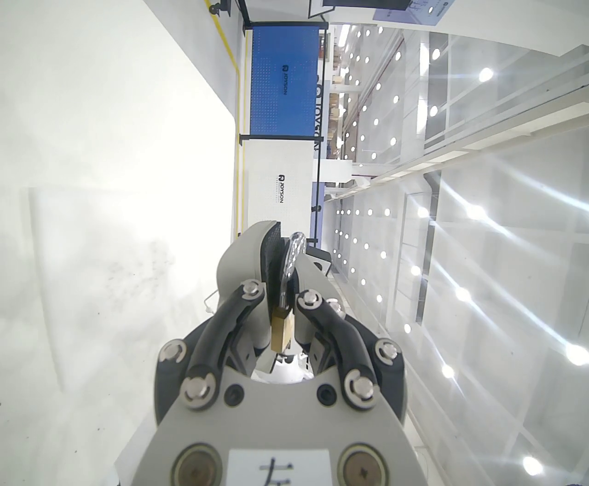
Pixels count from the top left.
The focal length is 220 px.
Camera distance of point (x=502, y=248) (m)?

4.984m or so.

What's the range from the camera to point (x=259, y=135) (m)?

The camera is 3.036m from point (x=259, y=135).

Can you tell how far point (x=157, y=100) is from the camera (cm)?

Its depth is about 30.0cm.

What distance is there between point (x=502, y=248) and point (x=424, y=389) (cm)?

Looks like 492.1cm.

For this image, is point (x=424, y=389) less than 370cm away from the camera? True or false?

False

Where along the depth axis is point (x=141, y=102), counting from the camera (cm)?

26.9cm.

